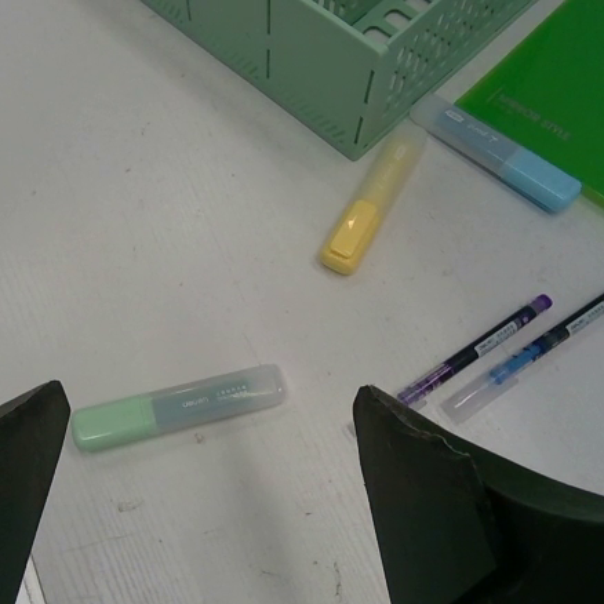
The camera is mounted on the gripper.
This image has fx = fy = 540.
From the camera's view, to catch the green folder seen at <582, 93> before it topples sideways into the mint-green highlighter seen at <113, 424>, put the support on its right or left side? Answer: left
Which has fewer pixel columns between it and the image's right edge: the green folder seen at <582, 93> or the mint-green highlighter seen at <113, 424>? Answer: the green folder
